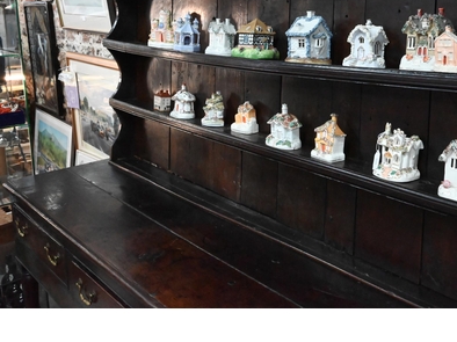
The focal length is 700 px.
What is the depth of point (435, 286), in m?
1.72
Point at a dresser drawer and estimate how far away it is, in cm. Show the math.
Pixel: (38, 245)
Edges: (13, 209), (66, 282)
Span in pixels = sqrt((66 - 13)^2 + (282 - 209)^2) = 90 px
True span ≈ 28.7 cm
Depth = focal length * true span / span in pixels = 700 * 28.7 / 90 = 223.2 cm
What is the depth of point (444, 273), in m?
1.71
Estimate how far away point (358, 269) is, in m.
1.81
